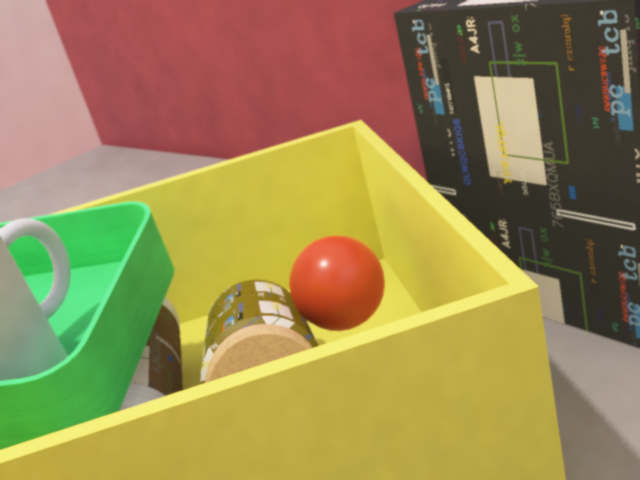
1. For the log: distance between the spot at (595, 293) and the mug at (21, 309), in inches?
12.9 inches
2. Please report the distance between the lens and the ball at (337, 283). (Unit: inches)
16.2 inches
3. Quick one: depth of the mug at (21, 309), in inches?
15.1 inches
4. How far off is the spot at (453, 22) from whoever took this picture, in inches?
17.3 inches
